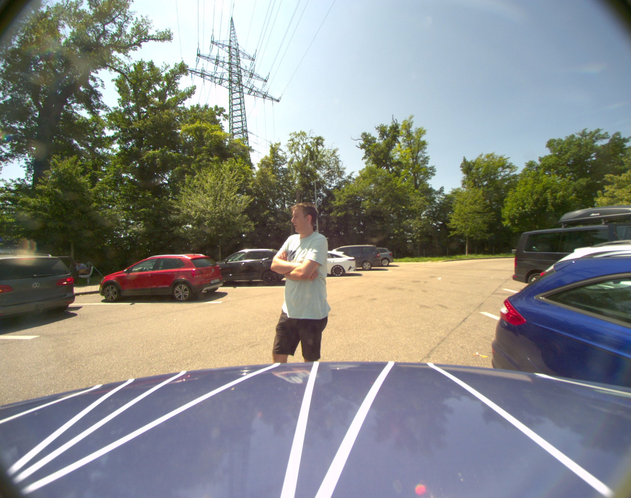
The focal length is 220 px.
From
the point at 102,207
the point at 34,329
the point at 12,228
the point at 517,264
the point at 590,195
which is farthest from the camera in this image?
the point at 590,195

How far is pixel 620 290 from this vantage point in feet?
4.33

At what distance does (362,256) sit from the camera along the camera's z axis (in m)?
14.6

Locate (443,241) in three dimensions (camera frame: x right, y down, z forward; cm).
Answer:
(1983, -162, 3456)

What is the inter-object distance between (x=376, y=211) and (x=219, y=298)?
25518 millimetres

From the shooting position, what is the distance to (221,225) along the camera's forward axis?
610 inches

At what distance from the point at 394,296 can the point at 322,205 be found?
23.8 metres

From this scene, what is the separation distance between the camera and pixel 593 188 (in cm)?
4799

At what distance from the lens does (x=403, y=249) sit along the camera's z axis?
104 ft

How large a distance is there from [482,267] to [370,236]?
13.5 m

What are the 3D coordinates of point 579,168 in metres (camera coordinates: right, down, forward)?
(53.74, -16.85, 45.23)

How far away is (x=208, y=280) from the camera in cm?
735

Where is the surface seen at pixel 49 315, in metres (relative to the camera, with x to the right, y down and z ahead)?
(-6.62, 1.59, 5.49)

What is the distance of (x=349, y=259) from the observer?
12.0 metres

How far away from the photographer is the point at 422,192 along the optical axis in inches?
1317

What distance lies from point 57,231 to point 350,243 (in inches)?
904

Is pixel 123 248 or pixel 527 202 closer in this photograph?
pixel 123 248

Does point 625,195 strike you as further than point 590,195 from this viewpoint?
No

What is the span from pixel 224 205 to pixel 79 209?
308 inches

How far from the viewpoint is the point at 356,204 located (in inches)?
1195

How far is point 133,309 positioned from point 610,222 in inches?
503

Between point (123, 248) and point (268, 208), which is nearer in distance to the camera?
point (123, 248)

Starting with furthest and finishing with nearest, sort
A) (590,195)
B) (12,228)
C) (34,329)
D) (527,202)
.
(590,195)
(527,202)
(12,228)
(34,329)
